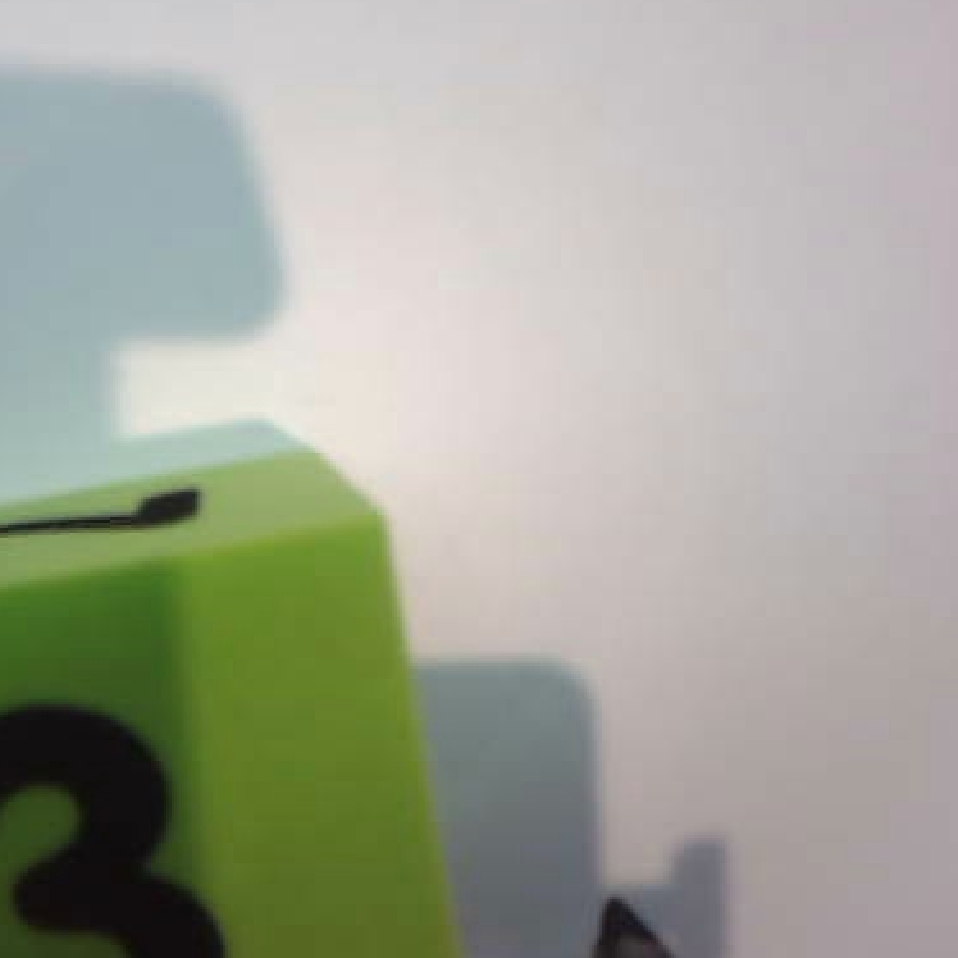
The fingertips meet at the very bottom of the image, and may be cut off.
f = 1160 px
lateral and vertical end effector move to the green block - left 1 cm, up 2 cm
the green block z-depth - 8 cm
